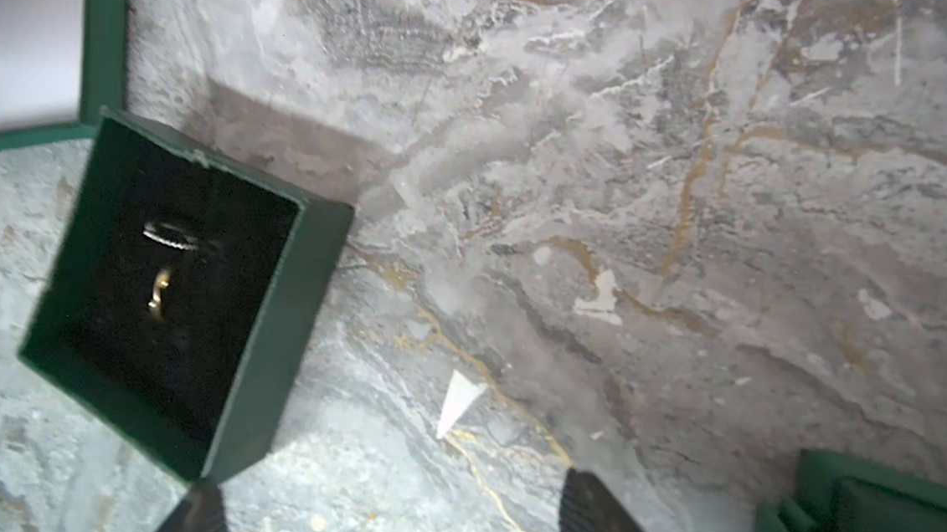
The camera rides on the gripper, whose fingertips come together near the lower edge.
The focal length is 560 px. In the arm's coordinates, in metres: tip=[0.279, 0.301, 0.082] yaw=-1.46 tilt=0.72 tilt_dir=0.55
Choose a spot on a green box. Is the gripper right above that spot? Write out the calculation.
Green box: at (185, 381)
Spot straight below the gripper: (489, 422)
Gap right in the image ≈ -0.093 m
Gap up in the image ≈ 0.007 m
Image right, in the arm's axes = (cos(yaw), sin(yaw)) = (cos(-1.46), sin(-1.46)) = (0.111, -0.994)
Image up, in the arm's axes = (-sin(yaw), cos(yaw)) = (0.994, 0.111)
Move = gap right × image right + gap up × image up = -0.093 × (0.111, -0.994) + 0.007 × (0.994, 0.111) = (-0.003, 0.093) m
Goal = tip + move = (0.279, 0.301) + (-0.003, 0.093) = (0.276, 0.394) m
Distance to move = √((-0.003)² + 0.093²) = 0.093 m
Lined up (within 0.02 m)? 0.093 ≥ 0.02, so no
